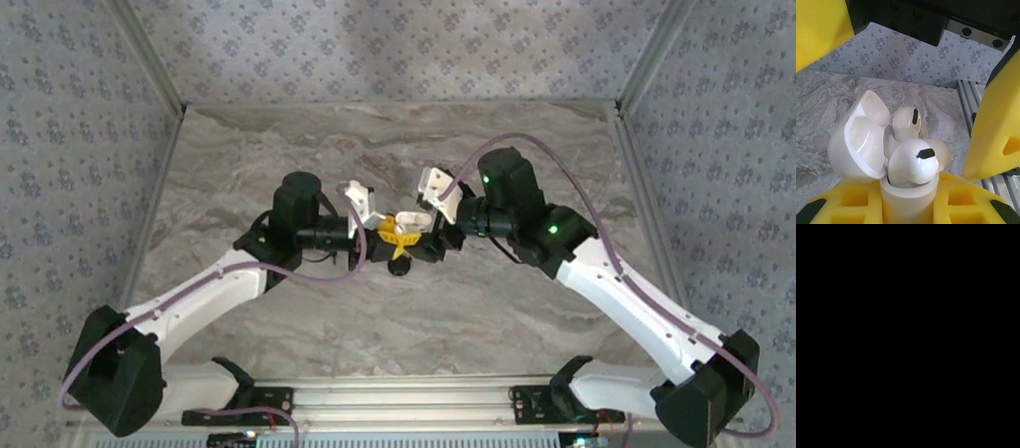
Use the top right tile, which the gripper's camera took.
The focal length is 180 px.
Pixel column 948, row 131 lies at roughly 19.0 in from the camera.
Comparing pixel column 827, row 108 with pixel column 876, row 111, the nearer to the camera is pixel column 876, row 111.
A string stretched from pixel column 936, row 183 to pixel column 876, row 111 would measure 1.5 in.
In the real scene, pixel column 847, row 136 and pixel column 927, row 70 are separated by 25.4 in, point to point.
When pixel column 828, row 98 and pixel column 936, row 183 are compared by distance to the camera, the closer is pixel column 936, row 183.
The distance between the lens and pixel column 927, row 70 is 26.6 in.
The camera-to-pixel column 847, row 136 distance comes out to 2.3 in.
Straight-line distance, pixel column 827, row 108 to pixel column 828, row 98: 2.0 in.
